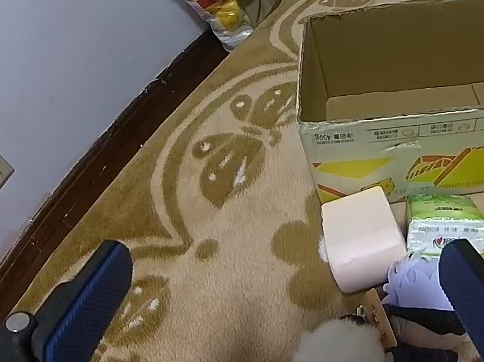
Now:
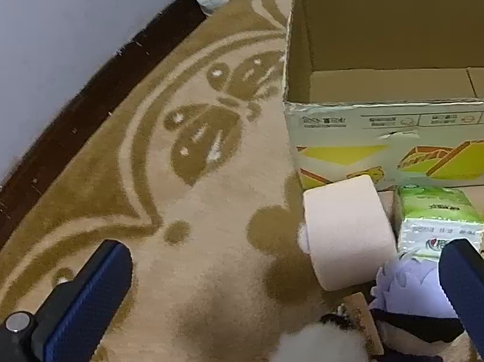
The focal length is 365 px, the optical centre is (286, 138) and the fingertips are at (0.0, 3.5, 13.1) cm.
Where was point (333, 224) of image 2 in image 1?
[348, 232]
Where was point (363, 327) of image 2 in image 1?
[378, 322]
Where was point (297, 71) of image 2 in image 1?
[311, 96]
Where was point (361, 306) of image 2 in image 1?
[375, 302]
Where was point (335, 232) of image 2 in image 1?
[350, 238]
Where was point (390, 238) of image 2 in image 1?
[400, 240]
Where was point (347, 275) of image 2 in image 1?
[361, 276]
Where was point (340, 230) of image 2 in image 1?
[355, 236]
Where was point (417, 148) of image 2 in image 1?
[422, 158]
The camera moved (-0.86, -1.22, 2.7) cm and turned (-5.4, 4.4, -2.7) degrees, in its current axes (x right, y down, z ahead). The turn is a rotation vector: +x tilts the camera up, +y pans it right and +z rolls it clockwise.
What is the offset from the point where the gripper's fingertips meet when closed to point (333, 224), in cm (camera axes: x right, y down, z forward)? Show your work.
In image 1: (348, 232)
Lens distortion: small
Corrected for the turn = (348, 232) rotated by (5.4, -4.4, 2.7) degrees = (315, 197)
Parallax in y = 197 - 224 = -27 px
Pixels from centre = 197 - 138 = 59 px
Depth = (focal length * move down - pixels from centre * move ahead) / parallax = (365 * (-1.22) - 59 * 2.7) / (-27) = (-445.3 - 159.3) / (-27) = -604.6 / (-27) = 22.4 cm
Right of the camera ~ 3.0 cm
Down from the camera ~ 5.4 cm
From the fingertips = (right, down, depth) - fingertips = (3.0, 5.4, 22.4) - (0.0, 3.5, 13.1) = (3.0, 1.9, 9.3) cm
If I closed now, would that point be between the fingertips? no
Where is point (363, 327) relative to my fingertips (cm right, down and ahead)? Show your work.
In image 1: (378, 322)
Lens distortion: large, but it mostly cancels out here
Corrected for the turn = (378, 322) rotated by (5.4, -4.4, 2.7) degrees = (338, 282)
Parallax in y = 282 - 327 = -45 px
Pixels from centre = 282 - 138 = 144 px
Depth = (focal length * move down - pixels from centre * move ahead) / parallax = (365 * (-1.22) - 144 * 2.7) / (-45) = (-445.3 - 388.8) / (-45) = -834.1 / (-45) = 18.5 cm
Right of the camera ~ 4.4 cm
Down from the camera ~ 10.8 cm
From the fingertips = (right, down, depth) - fingertips = (4.4, 10.8, 18.5) - (0.0, 3.5, 13.1) = (4.4, 7.3, 5.4) cm
If I closed now, would that point be between the fingertips? no
